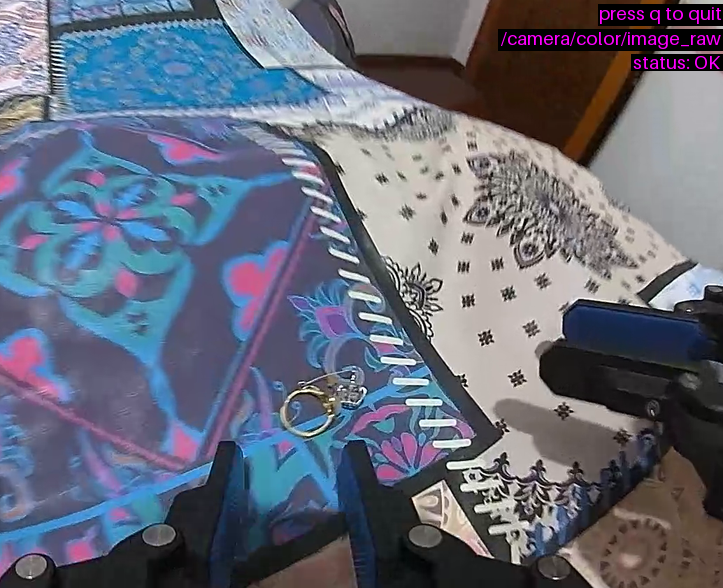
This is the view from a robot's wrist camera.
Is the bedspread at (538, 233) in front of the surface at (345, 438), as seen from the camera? No.
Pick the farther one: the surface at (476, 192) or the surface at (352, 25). The surface at (352, 25).
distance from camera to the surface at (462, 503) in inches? 5.5 inches.
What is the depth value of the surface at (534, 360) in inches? 6.5 inches.
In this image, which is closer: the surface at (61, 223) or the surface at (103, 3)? The surface at (61, 223).
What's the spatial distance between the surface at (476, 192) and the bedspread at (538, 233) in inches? 1.7 inches.
